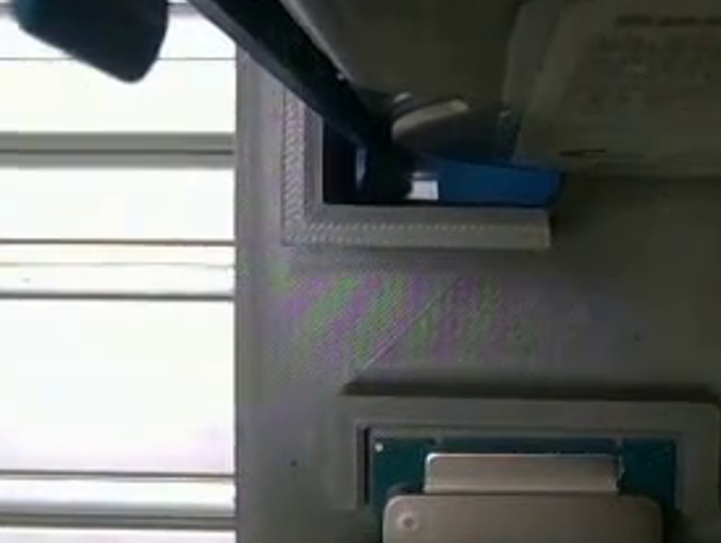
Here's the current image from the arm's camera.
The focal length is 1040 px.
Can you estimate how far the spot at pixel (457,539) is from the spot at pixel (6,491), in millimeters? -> 82 mm
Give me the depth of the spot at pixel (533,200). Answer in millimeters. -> 154 mm
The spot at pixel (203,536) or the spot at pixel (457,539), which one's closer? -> the spot at pixel (457,539)
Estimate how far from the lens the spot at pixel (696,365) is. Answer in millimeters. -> 159 mm
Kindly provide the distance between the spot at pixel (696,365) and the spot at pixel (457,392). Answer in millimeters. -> 38 mm
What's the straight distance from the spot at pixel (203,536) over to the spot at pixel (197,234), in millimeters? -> 51 mm
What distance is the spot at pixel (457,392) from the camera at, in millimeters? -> 163 mm
